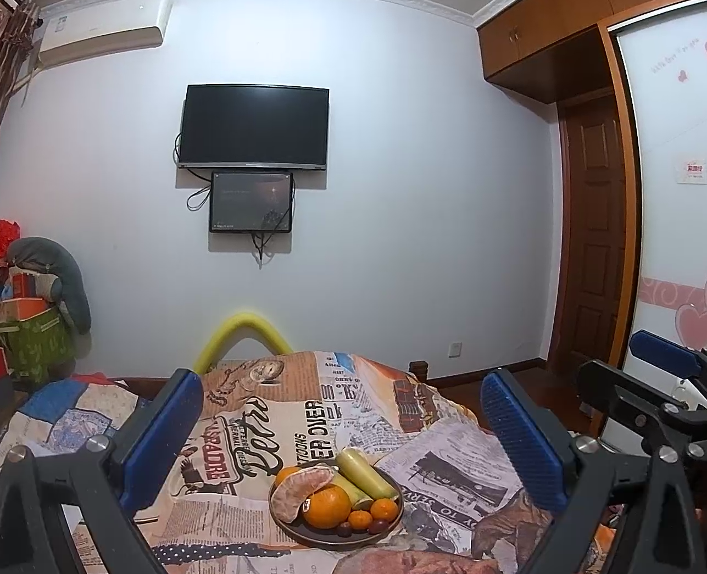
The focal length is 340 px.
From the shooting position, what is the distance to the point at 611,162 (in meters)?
1.584

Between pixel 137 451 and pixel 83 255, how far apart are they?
72.42 inches

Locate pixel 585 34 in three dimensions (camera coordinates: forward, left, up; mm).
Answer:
(980, -1140, 1195)

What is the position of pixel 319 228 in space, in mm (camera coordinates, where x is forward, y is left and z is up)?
(1688, 169, 295)

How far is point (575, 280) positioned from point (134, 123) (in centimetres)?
286.9

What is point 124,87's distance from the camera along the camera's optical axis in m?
1.245

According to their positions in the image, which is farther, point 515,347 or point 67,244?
point 515,347

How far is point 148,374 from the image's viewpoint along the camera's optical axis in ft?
5.013

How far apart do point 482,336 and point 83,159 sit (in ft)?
8.609

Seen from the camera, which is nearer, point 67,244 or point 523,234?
point 67,244

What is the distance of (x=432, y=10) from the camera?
1.620 m

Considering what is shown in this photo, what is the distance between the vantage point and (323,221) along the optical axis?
5.533 ft

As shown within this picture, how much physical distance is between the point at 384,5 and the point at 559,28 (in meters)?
1.070

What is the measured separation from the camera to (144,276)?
1.455 meters

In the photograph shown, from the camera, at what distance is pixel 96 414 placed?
2.484ft

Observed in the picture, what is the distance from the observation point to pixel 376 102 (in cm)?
165.8

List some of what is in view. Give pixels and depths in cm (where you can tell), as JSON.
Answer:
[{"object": "patchwork quilt", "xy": [68, 416]}, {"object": "yellow foam arch", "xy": [244, 321], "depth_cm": 160.7}, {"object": "dark round plate", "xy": [316, 541], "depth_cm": 33.3}, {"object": "peeled citrus", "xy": [296, 493], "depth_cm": 38.0}]
